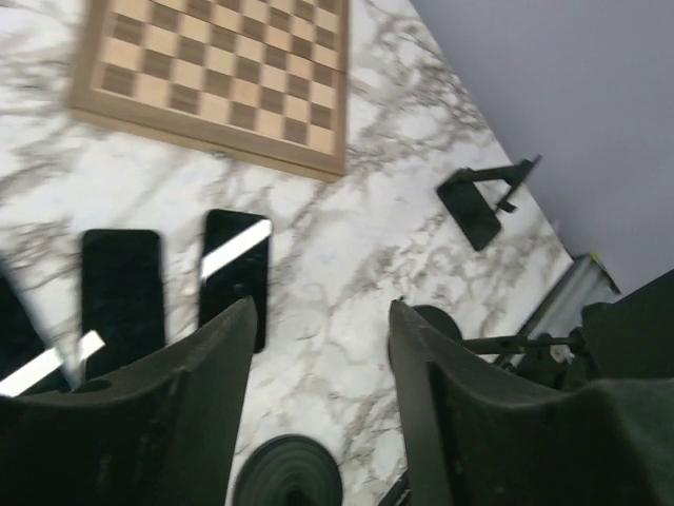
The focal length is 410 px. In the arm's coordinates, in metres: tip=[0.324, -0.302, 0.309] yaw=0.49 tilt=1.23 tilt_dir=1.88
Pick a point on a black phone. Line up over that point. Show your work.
Black phone: pixel (32, 366)
Going straight down, the gripper lands at: (195, 358)
Error right in the picture ≈ -0.128 m
Error up in the picture ≈ -0.011 m
Picture right, in the arm's axes = (cos(yaw), sin(yaw)) = (cos(0.49), sin(0.49)) = (0.882, 0.471)
Picture up, in the arm's axes = (-sin(yaw), cos(yaw)) = (-0.471, 0.882)
Move = error right * picture right + error up * picture up = -0.128 * (0.882, 0.471) + (-0.011) * (-0.471, 0.882) = (-0.108, -0.070) m
Goal = tip + move = (0.324, -0.302) + (-0.108, -0.070) = (0.216, -0.372) m
Length of the move = sqrt((-0.108)^2 + (-0.070)^2) = 0.129 m
Already lined up (within 0.02 m)? 0.129 >= 0.02, so no
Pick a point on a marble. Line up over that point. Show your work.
Marble: pixel (361, 241)
Going straight down, the gripper lands at: (195, 358)
Error right in the picture ≈ 0.183 m
Error up in the picture ≈ 0.147 m
Picture right, in the arm's axes = (cos(yaw), sin(yaw)) = (cos(0.49), sin(0.49)) = (0.882, 0.471)
Picture up, in the arm's axes = (-sin(yaw), cos(yaw)) = (-0.471, 0.882)
Move = error right * picture right + error up * picture up = 0.183 * (0.882, 0.471) + 0.147 * (-0.471, 0.882) = (0.092, 0.216) m
Goal = tip + move = (0.324, -0.302) + (0.092, 0.216) = (0.416, -0.086) m
Length of the move = sqrt(0.092^2 + 0.216^2) = 0.235 m
Already lined up (within 0.02 m)? 0.235 >= 0.02, so no
